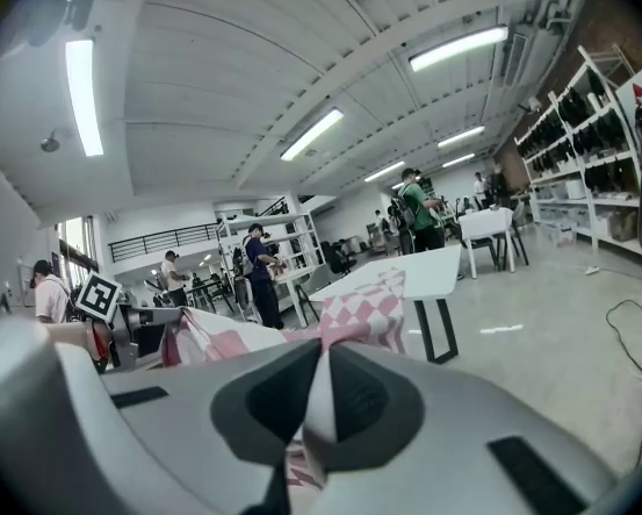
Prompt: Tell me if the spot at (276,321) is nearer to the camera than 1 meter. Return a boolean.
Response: false

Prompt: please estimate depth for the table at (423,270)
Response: 0.74 meters

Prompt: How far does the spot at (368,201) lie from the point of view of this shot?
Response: 4.95 meters

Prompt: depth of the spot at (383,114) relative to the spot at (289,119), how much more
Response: 0.48 meters

